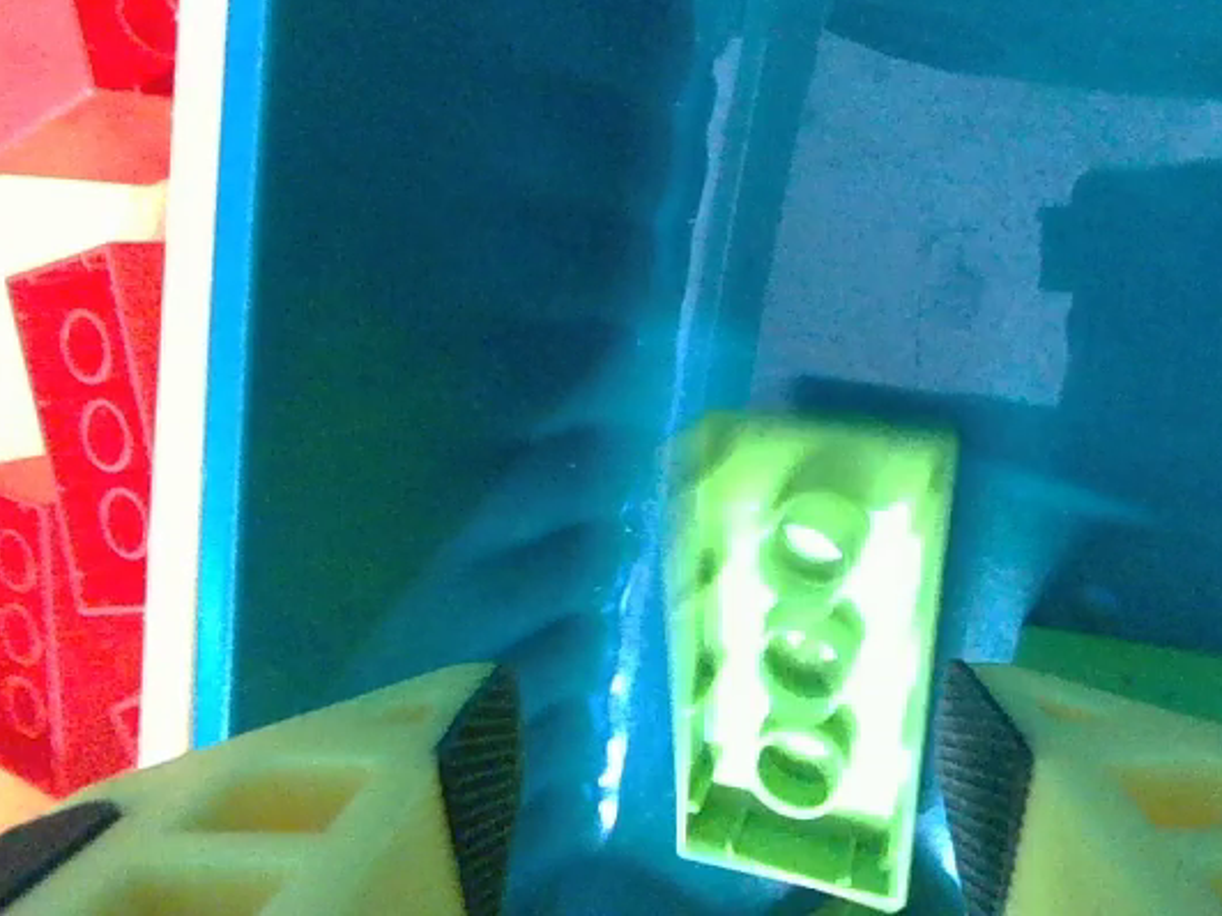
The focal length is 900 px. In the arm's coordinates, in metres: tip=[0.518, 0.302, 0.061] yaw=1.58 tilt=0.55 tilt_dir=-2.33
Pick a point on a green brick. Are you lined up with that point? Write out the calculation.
Green brick: pixel (808, 652)
Going straight down, the gripper lands at: (800, 634)
Error right in the picture ≈ 0.000 m
Error up in the picture ≈ -0.003 m
Picture right, in the arm's axes = (cos(yaw), sin(yaw)) = (cos(1.58), sin(1.58)) = (-0.009, 1.000)
Picture up, in the arm's axes = (-sin(yaw), cos(yaw)) = (-1.000, -0.009)
Move = error right × picture right + error up × picture up = 0.000 × (-0.009, 1.000) + (-0.003) × (-1.000, -0.009) = (0.003, 0.000) m
Goal = tip + move = (0.518, 0.302) + (0.003, 0.000) = (0.521, 0.302) m
Length of the move = √(0.003² + 0.000²) = 0.003 m
Lined up (within 0.02 m)? 0.003 < 0.02, so yes
